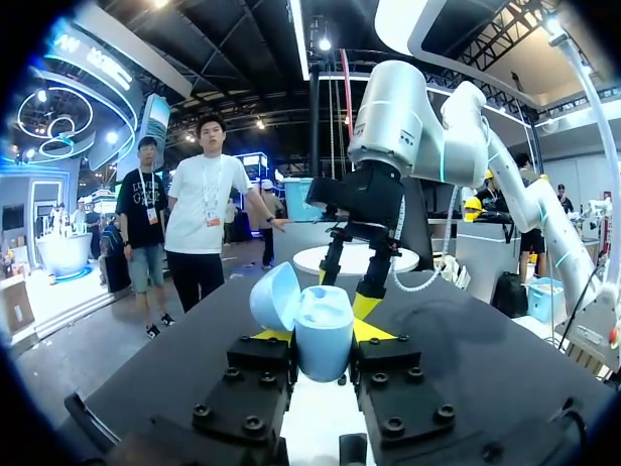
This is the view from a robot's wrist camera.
How far back from the lens is the case at column 323, row 336?
1) 5cm
2) 3cm
3) 8cm
4) 4cm
3

How far back from the lens is the point at column 179, row 146?
1) 157cm
2) 290cm
3) 85cm
4) 535cm
4

How far back from the lens is the point at column 475, row 329?
1) 110cm
2) 53cm
3) 26cm
4) 227cm
3

How far back from the lens is the point at column 208, row 252?
1) 108cm
2) 174cm
1

How far back from the lens is the point at column 213, row 105?
1) 761cm
2) 523cm
2

How far back from the lens is the point at column 286, row 233?
1) 98cm
2) 139cm
2

So how far away from us is the point at column 214, row 138 in this picture?
1) 31cm
2) 103cm
3) 57cm
2

